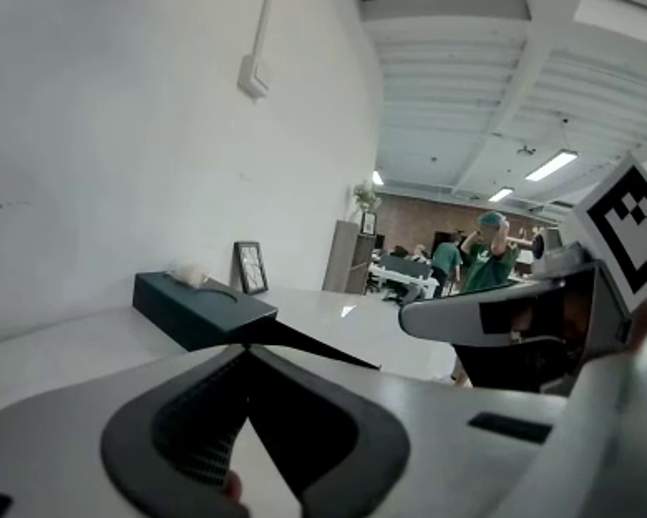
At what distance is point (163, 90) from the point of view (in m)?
0.32

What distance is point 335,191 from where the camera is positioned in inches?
55.22

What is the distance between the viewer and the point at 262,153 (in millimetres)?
666

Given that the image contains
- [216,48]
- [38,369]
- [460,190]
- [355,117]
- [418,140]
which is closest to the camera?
[38,369]

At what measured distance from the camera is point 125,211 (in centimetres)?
33.0

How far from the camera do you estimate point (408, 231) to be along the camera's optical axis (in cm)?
554.8

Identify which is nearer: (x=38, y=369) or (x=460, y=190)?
(x=38, y=369)

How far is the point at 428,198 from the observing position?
5.30m

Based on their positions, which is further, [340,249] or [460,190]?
[460,190]

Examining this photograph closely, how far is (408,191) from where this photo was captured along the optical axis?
17.548ft

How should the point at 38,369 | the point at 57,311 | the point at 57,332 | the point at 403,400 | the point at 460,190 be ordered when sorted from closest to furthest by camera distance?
the point at 403,400
the point at 38,369
the point at 57,332
the point at 57,311
the point at 460,190

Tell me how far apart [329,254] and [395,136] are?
3.02 meters

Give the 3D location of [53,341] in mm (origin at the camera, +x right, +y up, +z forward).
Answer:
(-350, -132, 211)

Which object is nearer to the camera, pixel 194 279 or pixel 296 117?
pixel 194 279

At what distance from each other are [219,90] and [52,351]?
58.9cm

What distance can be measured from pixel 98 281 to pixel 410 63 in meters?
2.83

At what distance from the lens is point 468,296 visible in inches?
6.06

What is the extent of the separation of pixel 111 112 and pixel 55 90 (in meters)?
0.10

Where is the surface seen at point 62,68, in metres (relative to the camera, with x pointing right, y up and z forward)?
(-0.335, 0.257, 0.156)

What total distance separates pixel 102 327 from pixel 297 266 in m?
0.87

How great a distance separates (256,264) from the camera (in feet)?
2.36

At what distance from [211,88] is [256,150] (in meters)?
0.23

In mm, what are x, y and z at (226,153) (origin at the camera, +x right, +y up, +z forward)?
(-221, 251, 527)
